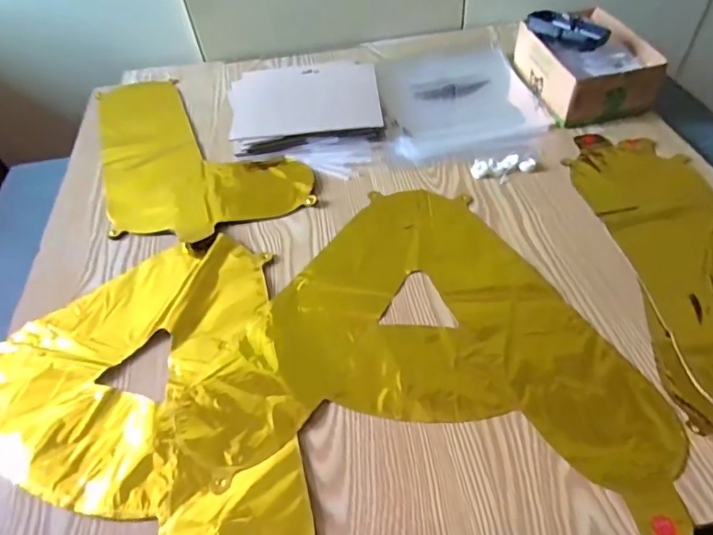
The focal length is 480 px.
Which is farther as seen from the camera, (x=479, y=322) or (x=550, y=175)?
(x=550, y=175)

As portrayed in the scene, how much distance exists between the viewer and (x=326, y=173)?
62.1cm

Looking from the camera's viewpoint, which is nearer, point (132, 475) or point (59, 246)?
point (132, 475)

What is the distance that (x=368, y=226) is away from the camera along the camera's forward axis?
1.811ft

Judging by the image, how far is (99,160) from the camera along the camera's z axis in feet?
2.25

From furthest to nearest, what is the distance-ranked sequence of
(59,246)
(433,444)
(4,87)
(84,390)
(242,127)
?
(4,87)
(242,127)
(59,246)
(84,390)
(433,444)

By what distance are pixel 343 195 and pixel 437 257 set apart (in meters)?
0.15

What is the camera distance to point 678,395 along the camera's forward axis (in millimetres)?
392

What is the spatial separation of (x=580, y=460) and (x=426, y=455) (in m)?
0.12

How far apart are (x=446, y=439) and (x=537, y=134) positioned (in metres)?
0.45

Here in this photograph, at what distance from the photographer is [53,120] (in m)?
0.99

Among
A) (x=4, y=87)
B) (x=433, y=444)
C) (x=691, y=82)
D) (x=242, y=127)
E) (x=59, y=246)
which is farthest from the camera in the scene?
(x=691, y=82)

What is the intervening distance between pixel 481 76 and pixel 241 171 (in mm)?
383

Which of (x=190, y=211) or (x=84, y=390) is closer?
(x=84, y=390)

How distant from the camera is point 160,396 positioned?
42.8cm

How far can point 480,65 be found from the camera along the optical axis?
731 millimetres

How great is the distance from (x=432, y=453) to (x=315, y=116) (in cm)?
50.9

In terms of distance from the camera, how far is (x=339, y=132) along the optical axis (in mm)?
674

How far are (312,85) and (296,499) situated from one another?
591 millimetres

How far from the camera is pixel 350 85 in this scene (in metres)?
0.73

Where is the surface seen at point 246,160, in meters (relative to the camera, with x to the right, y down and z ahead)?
(-0.148, -0.145, 0.653)

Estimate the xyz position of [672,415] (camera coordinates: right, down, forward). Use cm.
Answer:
(25.2, 11.8, 38.1)

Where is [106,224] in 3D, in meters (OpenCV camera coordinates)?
(-0.304, -0.052, 0.589)
